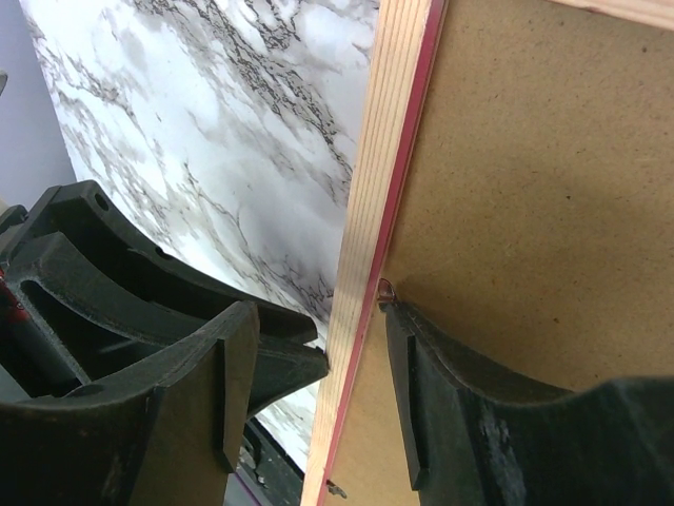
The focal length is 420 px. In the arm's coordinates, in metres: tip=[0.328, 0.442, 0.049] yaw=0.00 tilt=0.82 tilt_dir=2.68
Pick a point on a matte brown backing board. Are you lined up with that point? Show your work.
Matte brown backing board: pixel (532, 245)
Spot straight below the gripper: (352, 290)
Offset right in the image ≈ 0.058 m
Offset up in the image ≈ 0.040 m
Image right, in the arm's axes = (cos(yaw), sin(yaw)) = (cos(0.00), sin(0.00)) = (1.000, 0.000)
Image up, in the arm's axes = (-sin(yaw), cos(yaw)) = (0.000, 1.000)
Move = offset right × image right + offset up × image up = 0.058 × (1.000, 0.000) + 0.040 × (0.000, 1.000) = (0.058, 0.040) m
Goal = tip + move = (0.328, 0.442) + (0.058, 0.040) = (0.386, 0.482) m
Distance to move = √(0.058² + 0.040²) = 0.070 m
Lined up (within 0.02 m)? 0.070 ≥ 0.02, so no
